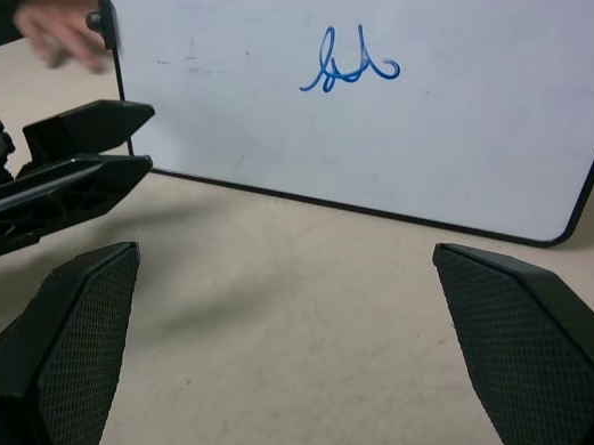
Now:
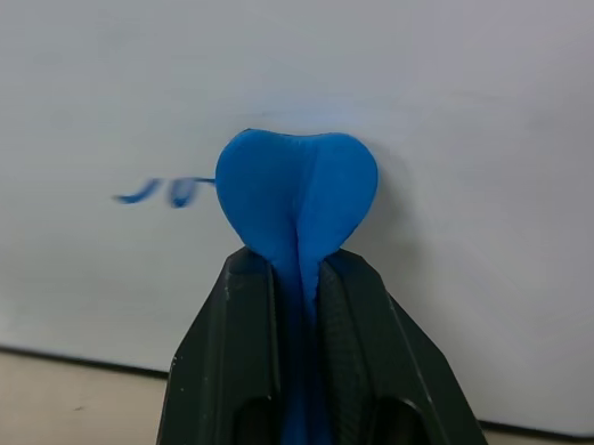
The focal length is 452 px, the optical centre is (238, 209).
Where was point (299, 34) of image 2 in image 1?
[375, 4]
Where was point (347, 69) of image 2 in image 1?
[395, 17]
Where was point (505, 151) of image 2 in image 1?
[465, 49]
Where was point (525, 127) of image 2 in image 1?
[471, 37]
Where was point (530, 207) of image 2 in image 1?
[481, 77]
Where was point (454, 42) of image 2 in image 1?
[437, 3]
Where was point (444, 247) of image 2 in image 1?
[444, 102]
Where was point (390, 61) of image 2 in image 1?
[412, 12]
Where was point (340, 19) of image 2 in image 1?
out of view
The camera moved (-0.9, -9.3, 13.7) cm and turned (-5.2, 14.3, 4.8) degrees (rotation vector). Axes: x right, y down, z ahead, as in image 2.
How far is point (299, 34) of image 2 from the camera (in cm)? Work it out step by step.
In image 1: (375, 4)
Lens distortion: small
Without the rotation = (375, 4) rotated by (5.2, -14.3, -4.8) degrees = (243, -45)
Parallax in y = -45 - 34 = -79 px
Pixels from centre = -45 - 209 = -254 px
Depth = (focal length · move down - pixels from centre · move ahead) / parallax = (452 · (-9.3) - (-254) · 13.7) / (-79) = (-4203.6 - (-3479.8)) / (-79) = -723.8 / (-79) = 9.2 cm
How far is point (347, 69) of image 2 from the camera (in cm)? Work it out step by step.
In image 1: (395, 17)
Lens distortion: small
Without the rotation = (395, 17) rotated by (5.2, -14.3, -4.8) degrees = (263, -30)
Parallax in y = -30 - 69 = -99 px
Pixels from centre = -30 - 209 = -239 px
Depth = (focal length · move down - pixels from centre · move ahead) / parallax = (452 · (-9.3) - (-239) · 13.7) / (-99) = (-4203.6 - (-3274.3)) / (-99) = -929.3 / (-99) = 9.4 cm
